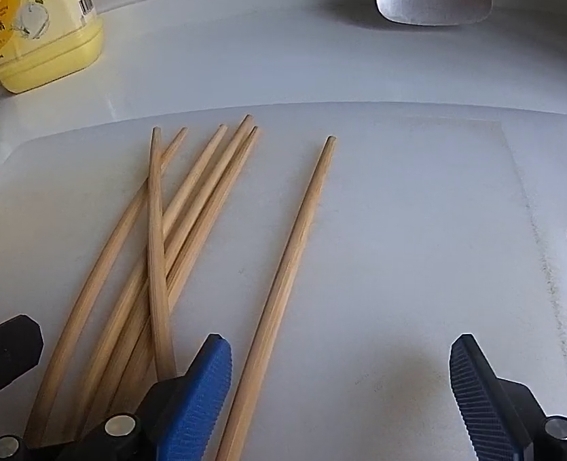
<question>how far away is the spot at pixel 241,11 from the camera in this shot</question>
<answer>38.5 centimetres</answer>
<question>Out of the spot at pixel 460,84 and the spot at pixel 250,3, which one is the farther away?</question>
<answer>The spot at pixel 250,3</answer>
<question>Find the depth of the spot at pixel 498,436.</question>
<answer>7.0 centimetres</answer>
<question>Let me know the depth of the spot at pixel 284,311.</question>
<answer>14.4 centimetres</answer>
<question>Compute the depth of the spot at pixel 419,21 in camera coordinates.</question>
<answer>29.6 centimetres</answer>
<question>If I drew a straight line from the spot at pixel 241,11 to the spot at pixel 419,21, how long would it be?</question>
<answer>18.5 centimetres</answer>
